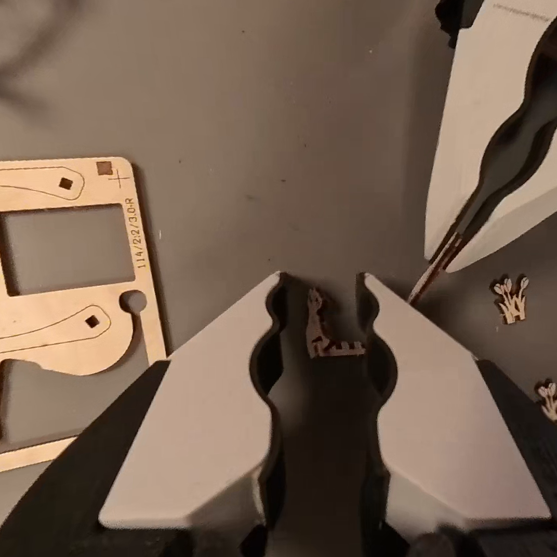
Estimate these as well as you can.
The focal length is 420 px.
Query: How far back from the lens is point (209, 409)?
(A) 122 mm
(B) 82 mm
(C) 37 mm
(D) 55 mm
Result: B
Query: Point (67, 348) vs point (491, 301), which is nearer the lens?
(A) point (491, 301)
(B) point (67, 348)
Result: B
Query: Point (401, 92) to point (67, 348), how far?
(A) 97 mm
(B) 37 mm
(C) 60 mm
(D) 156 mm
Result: D
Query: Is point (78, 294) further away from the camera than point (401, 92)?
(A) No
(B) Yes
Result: A
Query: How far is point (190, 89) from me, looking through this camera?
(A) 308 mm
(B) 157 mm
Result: B
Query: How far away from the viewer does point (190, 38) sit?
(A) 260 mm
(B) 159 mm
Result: B
